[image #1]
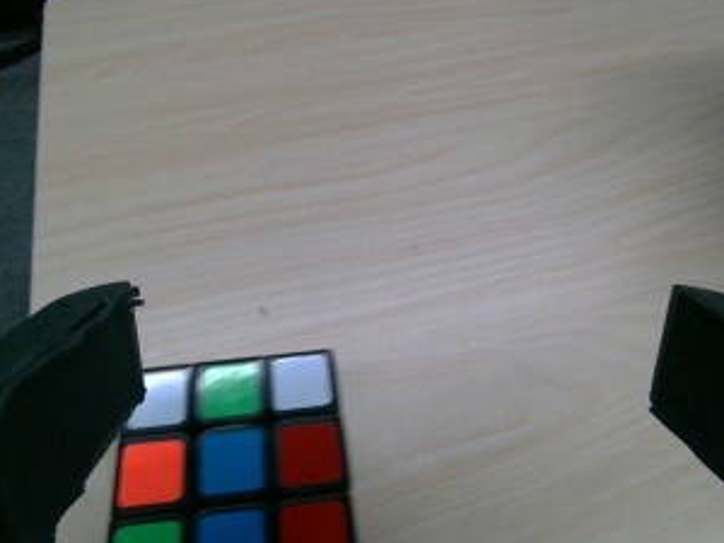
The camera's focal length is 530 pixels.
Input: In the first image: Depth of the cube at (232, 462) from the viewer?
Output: 0.124 m
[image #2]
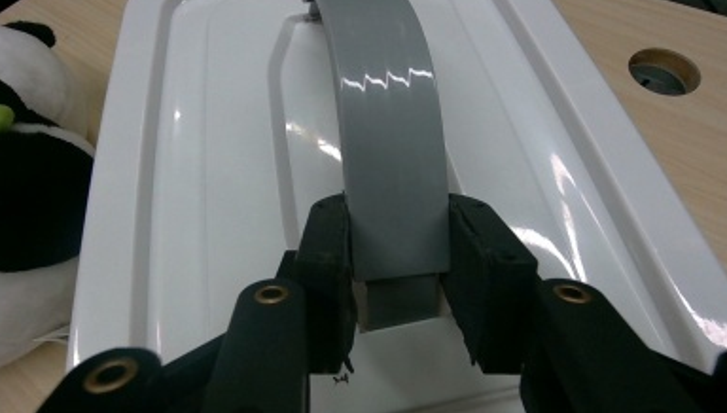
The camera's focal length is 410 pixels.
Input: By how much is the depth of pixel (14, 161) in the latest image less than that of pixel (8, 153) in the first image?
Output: 0.978 m
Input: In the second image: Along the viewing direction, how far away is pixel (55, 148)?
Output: 0.202 m
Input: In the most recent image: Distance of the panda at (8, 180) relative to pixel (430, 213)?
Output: 0.190 m
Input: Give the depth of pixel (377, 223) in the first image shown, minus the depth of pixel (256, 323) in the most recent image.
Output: 0.183 m
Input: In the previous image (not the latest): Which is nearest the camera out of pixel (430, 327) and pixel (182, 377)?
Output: pixel (182, 377)
